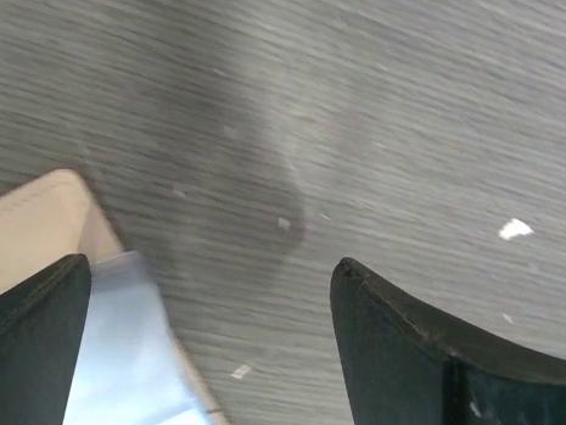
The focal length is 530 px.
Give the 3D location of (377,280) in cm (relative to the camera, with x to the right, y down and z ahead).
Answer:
(2.1, 1.6, 12.5)

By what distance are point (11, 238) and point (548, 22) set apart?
16.7 centimetres

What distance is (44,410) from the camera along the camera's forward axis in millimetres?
107

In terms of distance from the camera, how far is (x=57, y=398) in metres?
0.12

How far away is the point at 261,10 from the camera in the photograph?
0.14 m

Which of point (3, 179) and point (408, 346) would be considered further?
point (3, 179)

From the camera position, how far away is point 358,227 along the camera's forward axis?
17.2 cm

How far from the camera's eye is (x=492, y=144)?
0.568 ft

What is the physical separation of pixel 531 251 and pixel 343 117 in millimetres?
90

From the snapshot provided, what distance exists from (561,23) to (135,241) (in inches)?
5.52

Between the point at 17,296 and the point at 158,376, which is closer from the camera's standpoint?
the point at 17,296

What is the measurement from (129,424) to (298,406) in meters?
0.06

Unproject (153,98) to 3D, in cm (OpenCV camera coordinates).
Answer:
(-3.5, -3.1, 13.8)

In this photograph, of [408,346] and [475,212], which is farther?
[475,212]

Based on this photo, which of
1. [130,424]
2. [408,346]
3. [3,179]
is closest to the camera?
[408,346]

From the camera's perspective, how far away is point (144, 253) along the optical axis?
0.510 feet

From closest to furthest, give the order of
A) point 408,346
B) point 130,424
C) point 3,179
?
point 408,346 < point 3,179 < point 130,424

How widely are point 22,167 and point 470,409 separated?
0.393ft

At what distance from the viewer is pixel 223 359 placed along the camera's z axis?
0.18m

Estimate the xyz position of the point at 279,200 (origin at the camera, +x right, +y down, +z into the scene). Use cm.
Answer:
(-0.2, -0.4, 16.0)

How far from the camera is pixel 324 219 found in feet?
0.55

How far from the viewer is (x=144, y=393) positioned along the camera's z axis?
0.571 feet
